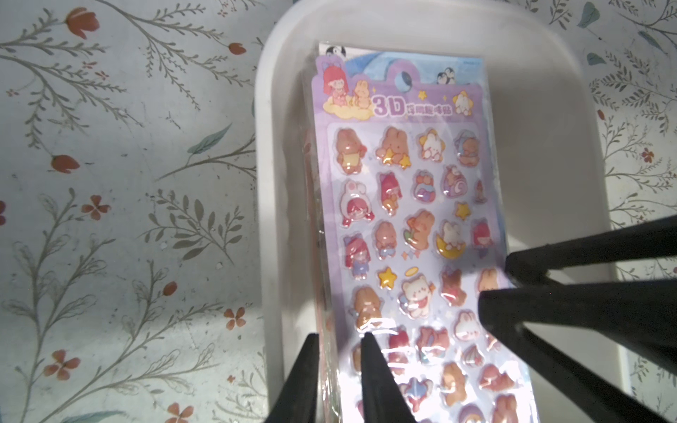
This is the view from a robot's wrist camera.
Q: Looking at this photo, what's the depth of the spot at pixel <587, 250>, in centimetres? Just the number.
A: 9.1
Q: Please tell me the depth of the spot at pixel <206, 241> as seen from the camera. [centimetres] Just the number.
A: 13.6
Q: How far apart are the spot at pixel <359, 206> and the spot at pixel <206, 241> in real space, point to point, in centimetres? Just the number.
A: 9.2
